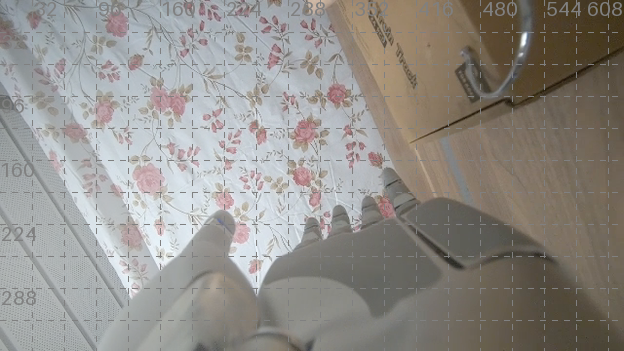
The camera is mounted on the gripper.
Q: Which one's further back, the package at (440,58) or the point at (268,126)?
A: The point at (268,126).
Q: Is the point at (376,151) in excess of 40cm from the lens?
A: Yes.
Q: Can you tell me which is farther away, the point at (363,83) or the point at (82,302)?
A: The point at (82,302).
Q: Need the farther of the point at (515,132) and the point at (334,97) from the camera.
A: The point at (334,97).
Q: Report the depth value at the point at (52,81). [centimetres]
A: 60.6cm.
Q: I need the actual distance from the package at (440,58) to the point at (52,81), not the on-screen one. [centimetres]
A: 94.2cm.
